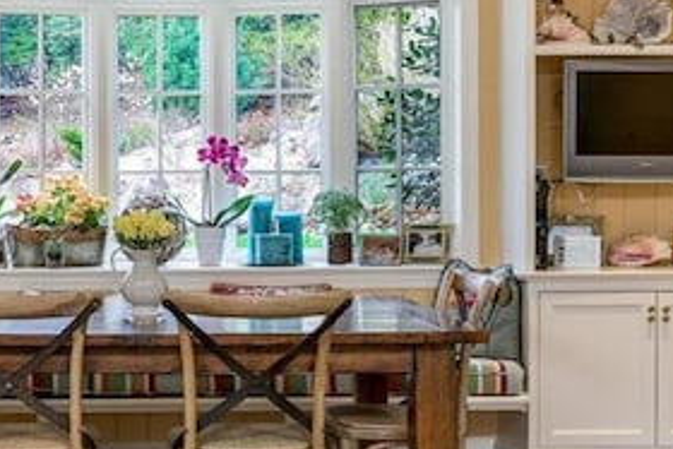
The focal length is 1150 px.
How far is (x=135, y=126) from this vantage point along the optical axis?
529 cm

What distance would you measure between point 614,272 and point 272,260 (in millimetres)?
1384

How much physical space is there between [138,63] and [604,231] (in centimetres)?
220

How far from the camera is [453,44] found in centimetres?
515

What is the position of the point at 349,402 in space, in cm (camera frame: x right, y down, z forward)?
(4, 62, 410)

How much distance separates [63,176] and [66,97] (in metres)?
0.38

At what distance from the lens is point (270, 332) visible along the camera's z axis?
315 centimetres

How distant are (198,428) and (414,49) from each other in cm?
260

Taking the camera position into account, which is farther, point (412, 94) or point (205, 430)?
point (412, 94)

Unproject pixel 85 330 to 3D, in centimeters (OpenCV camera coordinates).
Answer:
(-67, 29, 303)

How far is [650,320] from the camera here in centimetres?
472

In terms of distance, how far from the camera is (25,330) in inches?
124

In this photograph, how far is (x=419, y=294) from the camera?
5.04m

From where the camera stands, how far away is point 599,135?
484 cm

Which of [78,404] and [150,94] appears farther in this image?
[150,94]

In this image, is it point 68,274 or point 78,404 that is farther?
point 68,274

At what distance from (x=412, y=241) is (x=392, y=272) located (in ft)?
0.68

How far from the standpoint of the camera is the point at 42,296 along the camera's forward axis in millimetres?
2953

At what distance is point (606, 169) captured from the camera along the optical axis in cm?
486

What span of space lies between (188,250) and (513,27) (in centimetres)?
171

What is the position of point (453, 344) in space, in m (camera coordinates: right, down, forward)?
(0.31, 0.33, 3.20)
